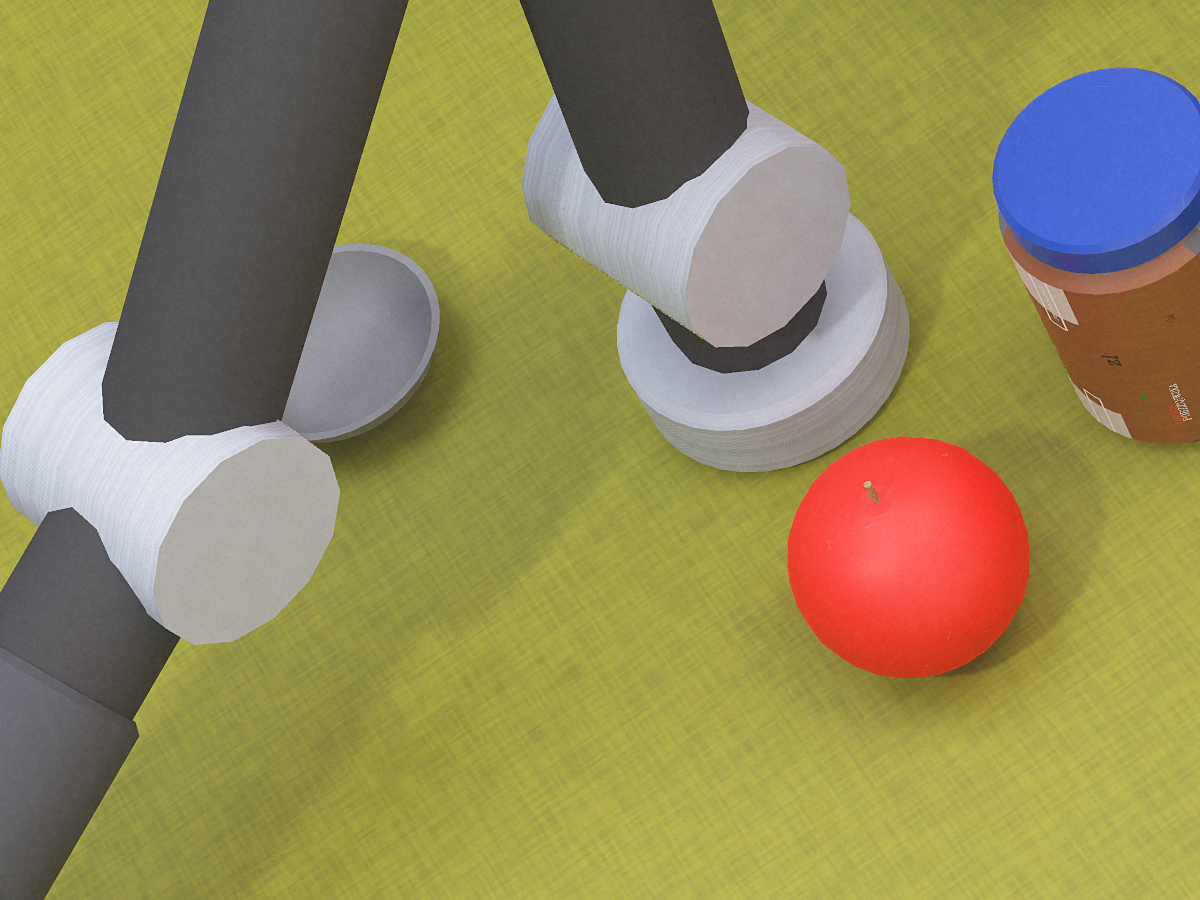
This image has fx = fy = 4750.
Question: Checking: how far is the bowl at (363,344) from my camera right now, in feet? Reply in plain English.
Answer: I'd say 5.5 feet.

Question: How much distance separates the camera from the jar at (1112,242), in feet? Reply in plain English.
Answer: Maybe 4.8 feet.

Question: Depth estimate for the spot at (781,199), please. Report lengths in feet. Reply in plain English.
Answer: It's 5.0 feet away.

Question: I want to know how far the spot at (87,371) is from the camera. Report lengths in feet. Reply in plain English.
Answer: Roughly 4.8 feet from the viewpoint.

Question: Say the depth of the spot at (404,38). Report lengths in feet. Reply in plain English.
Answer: Looks like 5.8 feet.

